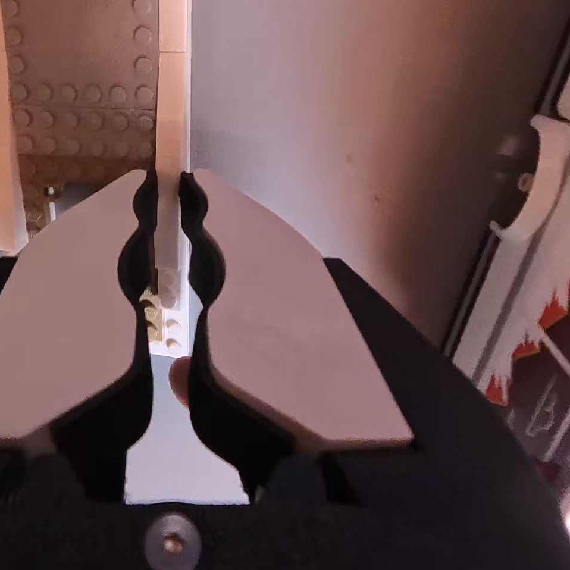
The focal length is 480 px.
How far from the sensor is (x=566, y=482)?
106 mm

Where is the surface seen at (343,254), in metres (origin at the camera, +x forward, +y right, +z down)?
(0.156, 0.016, -0.010)

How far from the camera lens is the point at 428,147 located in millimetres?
140

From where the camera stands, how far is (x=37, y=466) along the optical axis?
5.9 cm

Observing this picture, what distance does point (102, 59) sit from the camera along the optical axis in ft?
0.399

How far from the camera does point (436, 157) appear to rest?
5.55 inches

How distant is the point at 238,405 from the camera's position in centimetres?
7.2

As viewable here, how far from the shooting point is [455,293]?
161 millimetres

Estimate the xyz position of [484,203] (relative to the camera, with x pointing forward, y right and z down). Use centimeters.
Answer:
(14.7, 5.3, -2.4)

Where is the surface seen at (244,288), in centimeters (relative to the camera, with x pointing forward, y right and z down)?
(9.0, -0.8, 0.0)

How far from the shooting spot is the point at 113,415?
69mm

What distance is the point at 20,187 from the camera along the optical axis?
13.8cm
